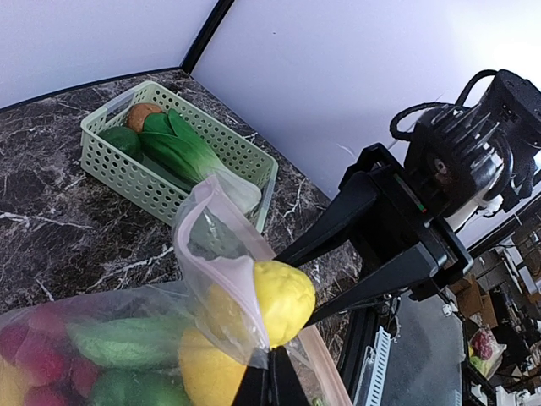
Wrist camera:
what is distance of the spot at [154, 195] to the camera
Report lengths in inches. Somewhere near 14.9 inches.
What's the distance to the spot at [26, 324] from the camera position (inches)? It's roughly 8.5 inches from the lens.
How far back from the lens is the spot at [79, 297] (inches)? Somewhere near 10.6 inches.
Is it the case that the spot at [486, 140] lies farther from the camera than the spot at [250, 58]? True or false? False
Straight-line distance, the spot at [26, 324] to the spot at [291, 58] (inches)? It comes to 30.4 inches.
